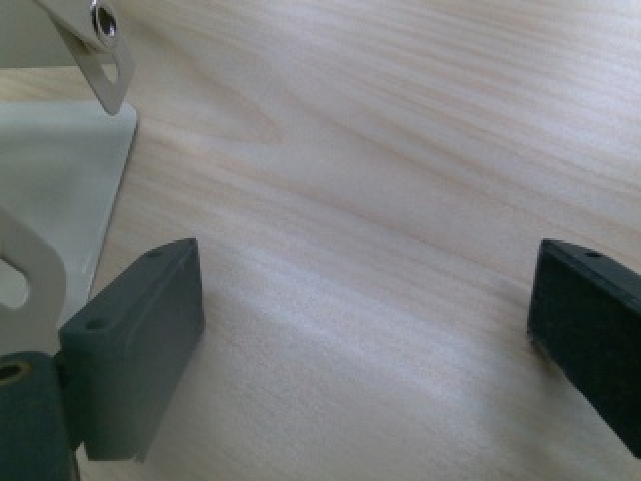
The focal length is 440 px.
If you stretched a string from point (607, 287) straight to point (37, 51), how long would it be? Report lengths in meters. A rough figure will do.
Approx. 0.14 meters.
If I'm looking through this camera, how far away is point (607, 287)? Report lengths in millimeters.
Approx. 69 millimeters.
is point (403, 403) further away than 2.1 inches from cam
Yep.
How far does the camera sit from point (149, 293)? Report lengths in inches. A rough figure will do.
Approx. 3 inches.
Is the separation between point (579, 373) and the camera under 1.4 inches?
Nope.
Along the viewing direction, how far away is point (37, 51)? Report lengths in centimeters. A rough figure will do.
Approx. 11 centimeters.
